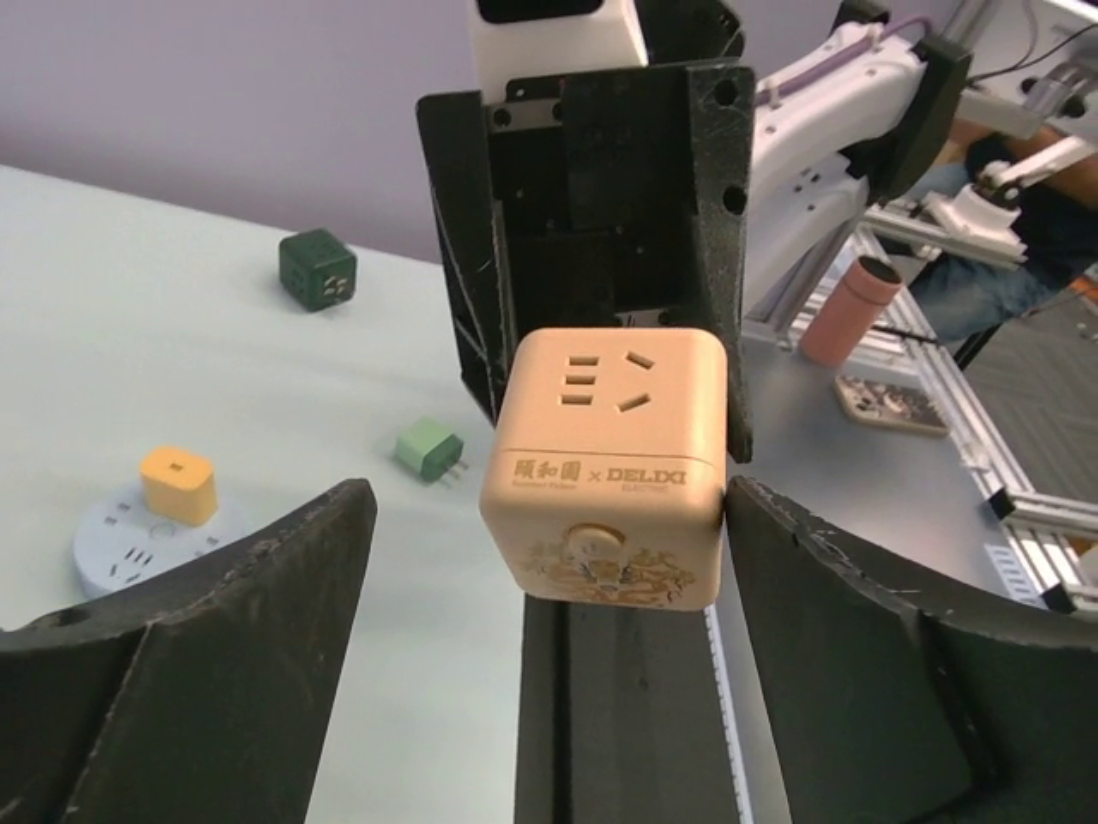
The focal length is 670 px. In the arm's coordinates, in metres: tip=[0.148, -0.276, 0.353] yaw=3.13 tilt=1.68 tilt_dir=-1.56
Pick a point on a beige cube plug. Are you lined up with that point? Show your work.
Beige cube plug: at (611, 471)
Going straight down, the gripper lands at: (539, 490)
Gap right in the image ≈ 0.014 m
Gap up in the image ≈ 0.001 m
Image right, in the arm's axes = (cos(yaw), sin(yaw)) = (cos(3.13), sin(3.13)) = (-1.000, 0.012)
Image up, in the arm's axes = (-sin(yaw), cos(yaw)) = (-0.012, -1.000)
Move = gap right × image right + gap up × image up = 0.014 × (-1.000, 0.012) + 0.001 × (-0.012, -1.000) = (-0.014, -0.001) m
New position = tip + move = (0.148, -0.276) + (-0.014, -0.001) = (0.134, -0.277) m
Length of the move = √((-0.014)² + (-0.001)²) = 0.014 m
Lined up (within 0.02 m)? 0.014 < 0.02, so yes
